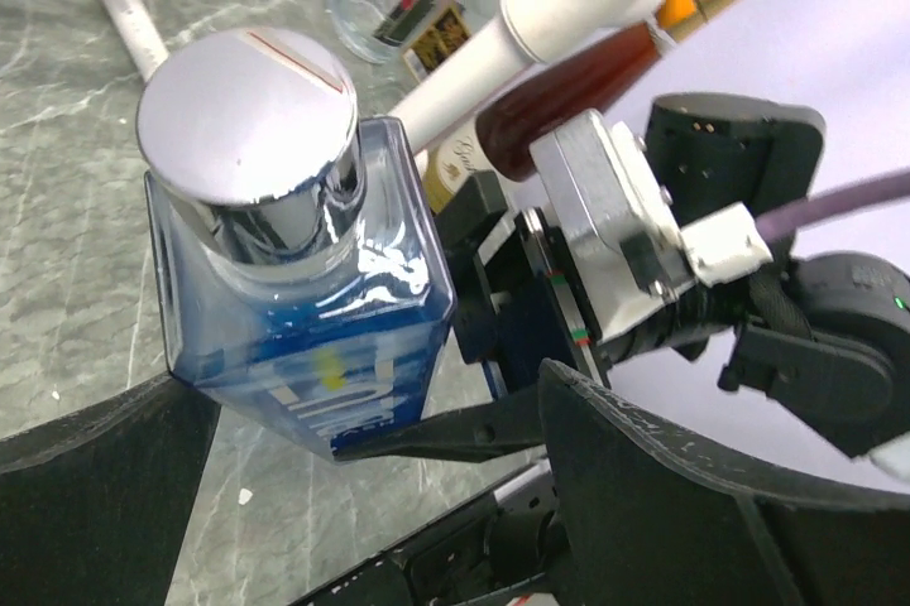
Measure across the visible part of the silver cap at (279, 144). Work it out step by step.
Physical size ≈ 3.1 cm
Edge pixels: (146, 159), (357, 136)
Size in the image = √((357 - 146)² + (159 - 136)²) = 212 px
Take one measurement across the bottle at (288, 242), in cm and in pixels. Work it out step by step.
Physical size ≈ 5.8 cm
Edge pixels: (156, 260), (431, 224)
Size in the image = √((431 - 156)² + (260 - 224)²) = 277 px
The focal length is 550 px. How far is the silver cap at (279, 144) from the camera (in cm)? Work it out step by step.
Depth = focal length · physical size / size in the image = 550 · 3.1 / 212 = 8.0 cm
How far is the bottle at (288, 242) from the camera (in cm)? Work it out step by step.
Depth = focal length · physical size / size in the image = 550 · 5.8 / 277 = 11.5 cm
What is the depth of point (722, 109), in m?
0.224
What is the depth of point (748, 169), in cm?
22.2
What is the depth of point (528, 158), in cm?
46.7
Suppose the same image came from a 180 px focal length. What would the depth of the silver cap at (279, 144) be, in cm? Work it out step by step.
Depth = focal length · physical size / size in the image = 180 · 3.1 / 212 = 2.6 cm
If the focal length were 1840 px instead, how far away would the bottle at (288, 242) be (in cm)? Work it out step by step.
Depth = focal length · physical size / size in the image = 1840 · 5.8 / 277 = 38.5 cm
